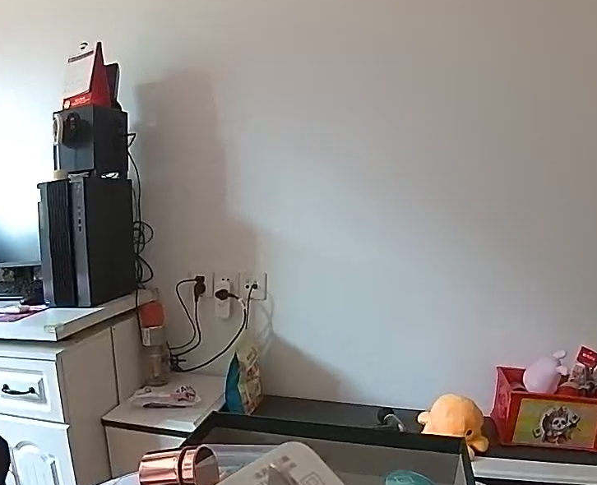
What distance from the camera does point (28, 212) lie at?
153.6cm

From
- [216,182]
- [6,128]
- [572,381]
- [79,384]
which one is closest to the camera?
[79,384]

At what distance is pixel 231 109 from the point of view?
1559 mm

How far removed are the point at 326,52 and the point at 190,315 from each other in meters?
0.940

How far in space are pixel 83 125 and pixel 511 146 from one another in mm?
1226

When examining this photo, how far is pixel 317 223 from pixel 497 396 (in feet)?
2.436

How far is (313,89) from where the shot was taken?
1.512 metres

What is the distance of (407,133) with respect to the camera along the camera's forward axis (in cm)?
146.7

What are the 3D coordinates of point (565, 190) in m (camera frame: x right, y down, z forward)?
(0.797, -0.203, 1.384)

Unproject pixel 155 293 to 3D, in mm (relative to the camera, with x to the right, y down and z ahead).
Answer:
(-461, 158, 1599)

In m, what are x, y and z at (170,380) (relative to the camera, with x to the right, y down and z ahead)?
(-0.402, 0.426, 1.515)

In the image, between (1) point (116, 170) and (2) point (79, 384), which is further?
(1) point (116, 170)

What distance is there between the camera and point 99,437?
124.0 cm

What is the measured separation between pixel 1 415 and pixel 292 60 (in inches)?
52.82

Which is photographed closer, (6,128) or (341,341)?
(341,341)

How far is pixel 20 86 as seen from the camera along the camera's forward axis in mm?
1713

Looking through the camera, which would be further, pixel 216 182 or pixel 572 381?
pixel 216 182

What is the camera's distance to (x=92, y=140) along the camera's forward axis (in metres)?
1.351

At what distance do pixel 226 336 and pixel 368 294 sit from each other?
46.2cm

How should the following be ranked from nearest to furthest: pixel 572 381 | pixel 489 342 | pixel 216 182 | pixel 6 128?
pixel 572 381 < pixel 489 342 < pixel 216 182 < pixel 6 128

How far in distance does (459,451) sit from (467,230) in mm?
1046

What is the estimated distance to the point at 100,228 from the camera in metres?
1.367

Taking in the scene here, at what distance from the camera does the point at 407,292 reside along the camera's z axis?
147.6 cm
